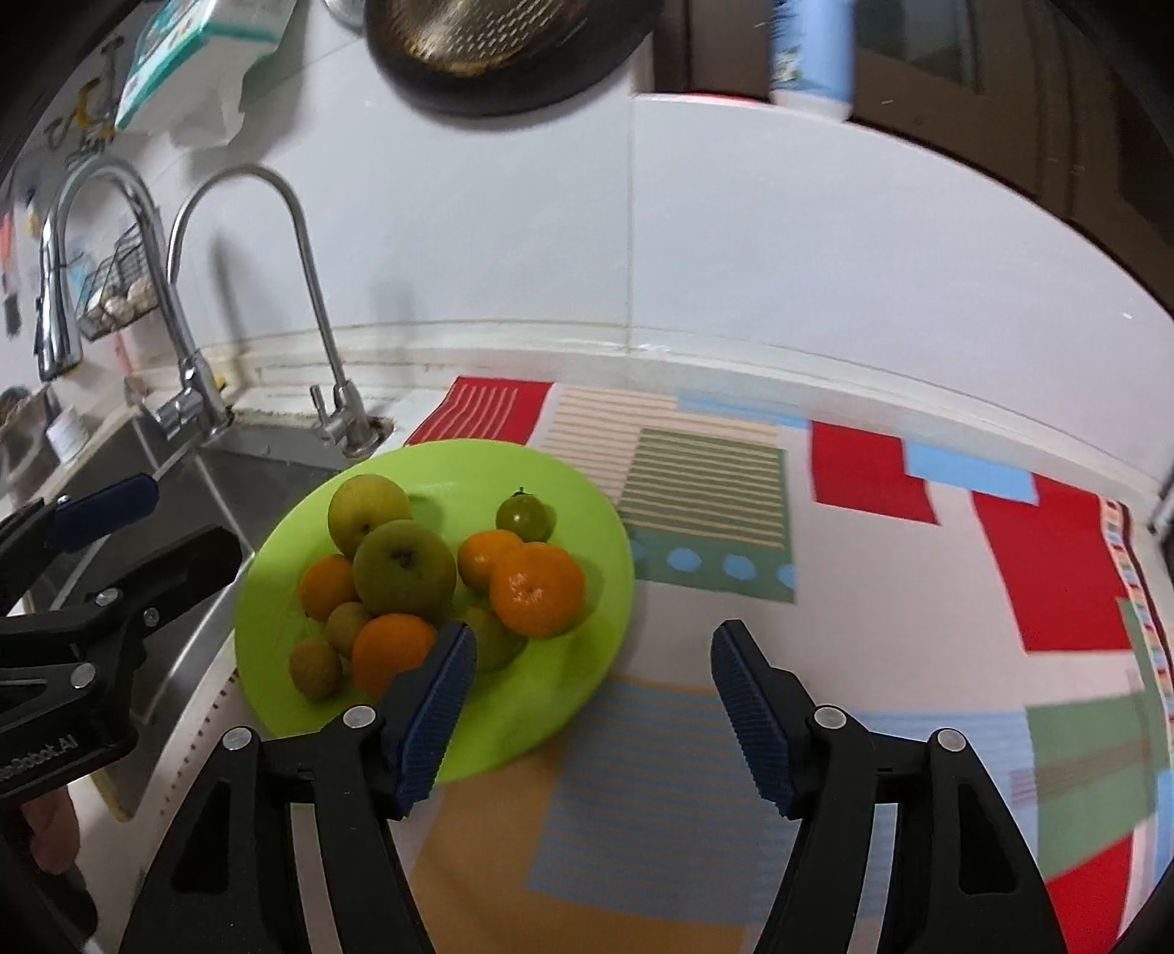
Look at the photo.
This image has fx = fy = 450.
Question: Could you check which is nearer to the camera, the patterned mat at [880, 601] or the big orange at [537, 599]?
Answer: The big orange.

